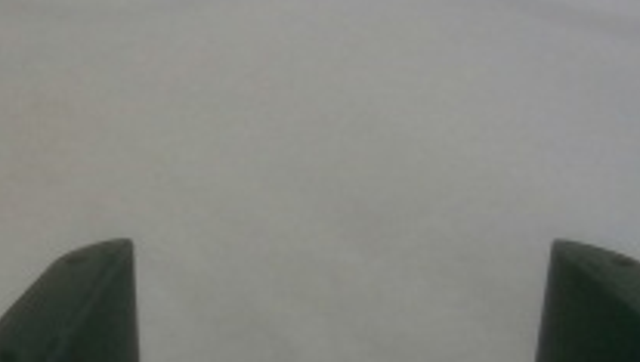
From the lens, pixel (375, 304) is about one hundred fifty-four millimetres away.
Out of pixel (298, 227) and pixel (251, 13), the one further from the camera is pixel (251, 13).
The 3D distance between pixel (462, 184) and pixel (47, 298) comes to one hundred twenty-three millimetres.
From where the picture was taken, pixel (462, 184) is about one hundred seventy-eight millimetres away.
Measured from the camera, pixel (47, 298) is seventy-seven millimetres away.
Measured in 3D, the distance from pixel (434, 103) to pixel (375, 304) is seventy millimetres.
